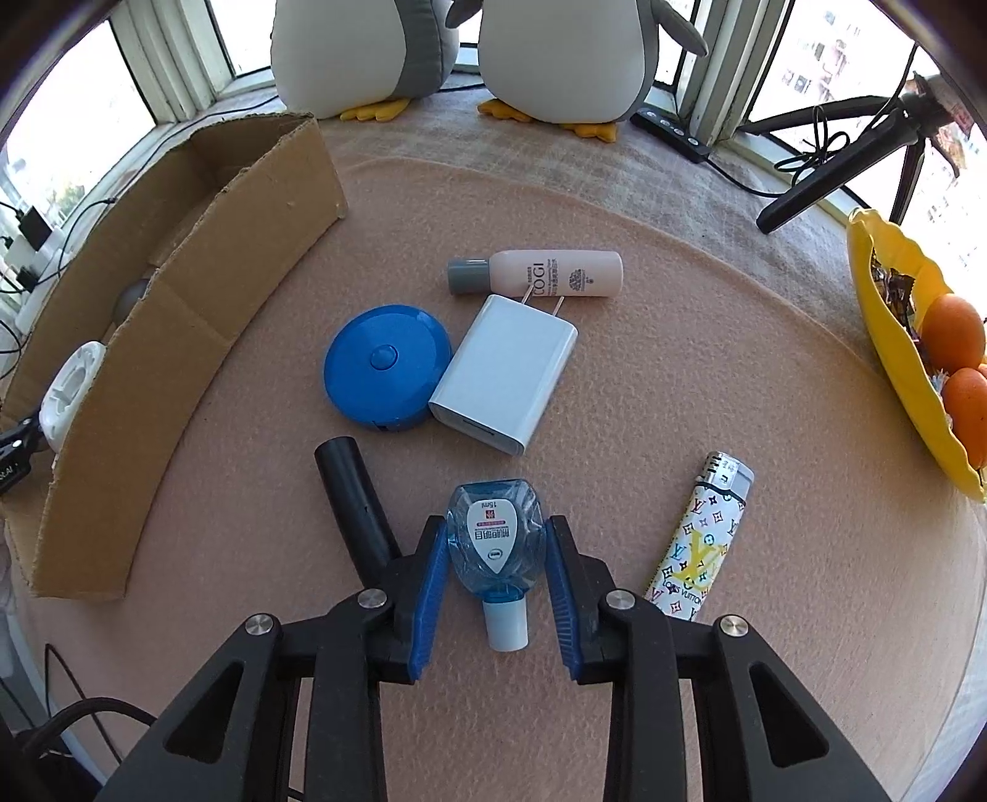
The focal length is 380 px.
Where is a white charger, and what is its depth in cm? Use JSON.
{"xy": [509, 379], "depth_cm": 12.1}
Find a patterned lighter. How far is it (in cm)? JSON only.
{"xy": [704, 537], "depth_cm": 11.6}
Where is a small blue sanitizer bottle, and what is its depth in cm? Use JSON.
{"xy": [495, 540], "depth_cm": 10.3}
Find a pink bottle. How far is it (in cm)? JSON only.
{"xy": [543, 274], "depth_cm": 14.1}
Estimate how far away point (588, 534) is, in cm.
12.7
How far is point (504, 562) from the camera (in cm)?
10.1
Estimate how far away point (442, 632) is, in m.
0.117
